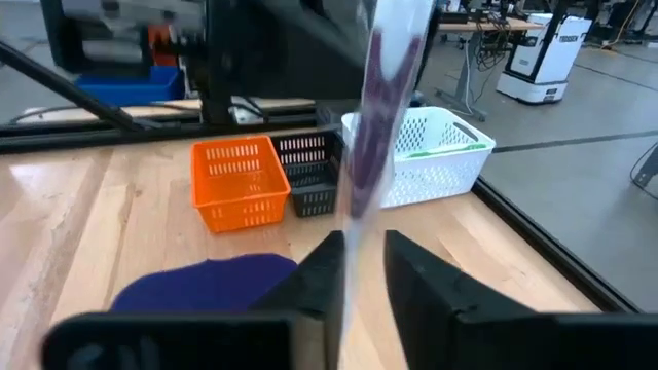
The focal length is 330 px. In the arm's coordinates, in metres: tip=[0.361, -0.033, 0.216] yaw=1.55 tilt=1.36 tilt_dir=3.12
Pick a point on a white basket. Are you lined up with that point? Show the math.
White basket: at (437, 176)
Where the gripper would land, going straight down: (362, 243)
Gap right in the picture ~ 0.140 m
Gap up in the picture ~ 0.312 m
Picture right, in the arm's axes = (cos(yaw), sin(yaw)) = (cos(1.55), sin(1.55)) = (0.021, 1.000)
Picture up, in the arm's axes = (-sin(yaw), cos(yaw)) = (-1.000, 0.021)
Move = gap right * picture right + gap up * picture up = 0.140 * (0.021, 1.000) + 0.312 * (-1.000, 0.021) = (-0.309, 0.147) m
Goal = tip + move = (0.361, -0.033) + (-0.309, 0.147) = (0.052, 0.114) m
Distance to move = sqrt((-0.309)**2 + 0.147**2) = 0.342 m
Lined up (within 0.02 m)? 0.342 >= 0.02, so no
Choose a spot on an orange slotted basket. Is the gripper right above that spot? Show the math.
Orange slotted basket: at (241, 186)
Where the gripper would land, going straight down: (362, 243)
Gap right in the picture ~ -0.139 m
Gap up in the picture ~ 0.333 m
Picture right, in the arm's axes = (cos(yaw), sin(yaw)) = (cos(1.55), sin(1.55)) = (0.021, 1.000)
Picture up, in the arm's axes = (-sin(yaw), cos(yaw)) = (-1.000, 0.021)
Move = gap right * picture right + gap up * picture up = -0.139 * (0.021, 1.000) + 0.333 * (-1.000, 0.021) = (-0.336, -0.132) m
Goal = tip + move = (0.361, -0.033) + (-0.336, -0.132) = (0.025, -0.165) m
Distance to move = sqrt((-0.336)**2 + (-0.132)**2) = 0.361 m
Lined up (within 0.02 m)? 0.361 >= 0.02, so no
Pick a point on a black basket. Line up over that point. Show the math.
Black basket: at (309, 152)
Where the gripper would land, going straight down: (362, 243)
Gap right in the picture ~ -0.041 m
Gap up in the picture ~ 0.403 m
Picture right, in the arm's axes = (cos(yaw), sin(yaw)) = (cos(1.55), sin(1.55)) = (0.021, 1.000)
Picture up, in the arm's axes = (-sin(yaw), cos(yaw)) = (-1.000, 0.021)
Move = gap right * picture right + gap up * picture up = -0.041 * (0.021, 1.000) + 0.403 * (-1.000, 0.021) = (-0.404, -0.033) m
Goal = tip + move = (0.361, -0.033) + (-0.404, -0.033) = (-0.043, -0.066) m
Distance to move = sqrt((-0.404)**2 + (-0.033)**2) = 0.405 m
Already lined up (within 0.02 m)? 0.405 >= 0.02, so no
